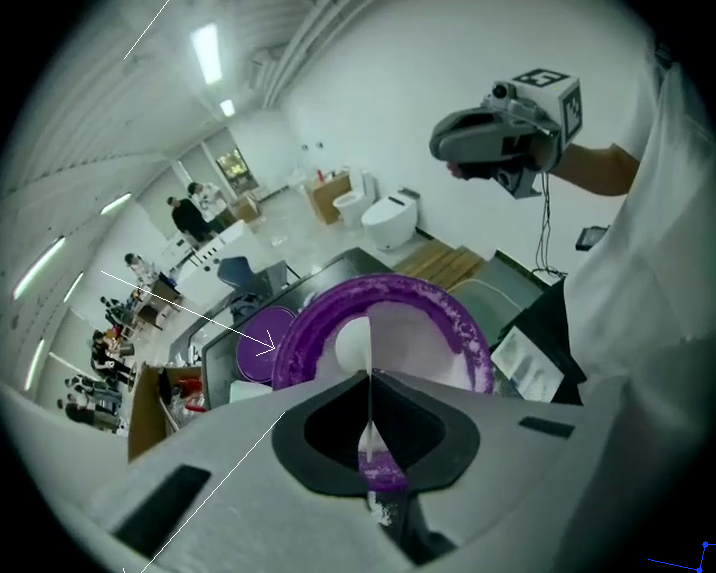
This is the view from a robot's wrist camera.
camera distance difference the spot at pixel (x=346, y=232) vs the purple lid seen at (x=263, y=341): 2.19 m
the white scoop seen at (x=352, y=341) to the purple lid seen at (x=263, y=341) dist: 0.29 m
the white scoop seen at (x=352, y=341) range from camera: 0.13 m
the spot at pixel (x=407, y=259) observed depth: 1.80 m
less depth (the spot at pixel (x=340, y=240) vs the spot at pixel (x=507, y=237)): the spot at pixel (x=507, y=237)
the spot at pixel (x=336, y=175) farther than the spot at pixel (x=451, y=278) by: 0.99 m
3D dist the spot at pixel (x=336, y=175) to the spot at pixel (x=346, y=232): 0.99 m
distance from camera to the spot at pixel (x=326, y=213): 2.60 m
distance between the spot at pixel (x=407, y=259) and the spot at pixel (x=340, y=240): 1.11 m
